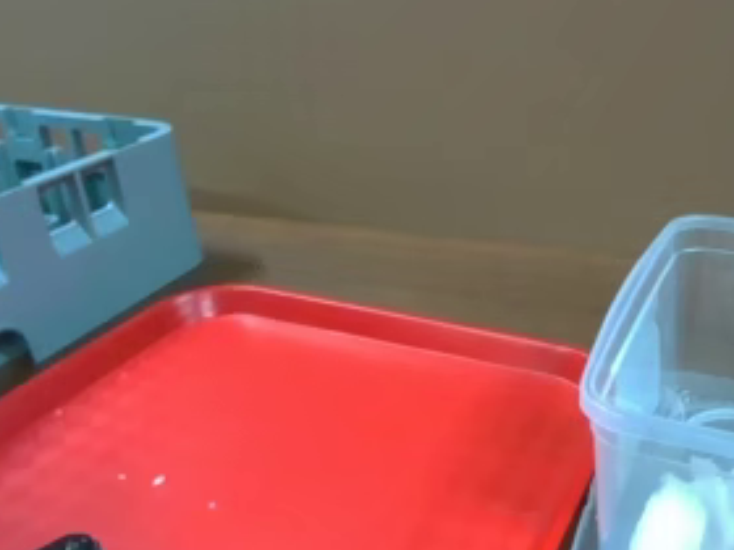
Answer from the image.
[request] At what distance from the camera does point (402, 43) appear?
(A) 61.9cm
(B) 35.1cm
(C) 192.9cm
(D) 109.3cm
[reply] A
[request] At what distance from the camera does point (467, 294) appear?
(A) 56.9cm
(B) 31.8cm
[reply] A
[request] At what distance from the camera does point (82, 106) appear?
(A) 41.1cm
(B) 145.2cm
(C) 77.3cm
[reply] C
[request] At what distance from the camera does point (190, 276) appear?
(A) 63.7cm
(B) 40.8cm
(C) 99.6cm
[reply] A
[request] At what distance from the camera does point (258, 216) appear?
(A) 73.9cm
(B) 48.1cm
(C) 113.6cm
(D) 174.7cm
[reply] A
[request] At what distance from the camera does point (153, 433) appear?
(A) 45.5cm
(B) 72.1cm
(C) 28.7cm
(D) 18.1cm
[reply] A
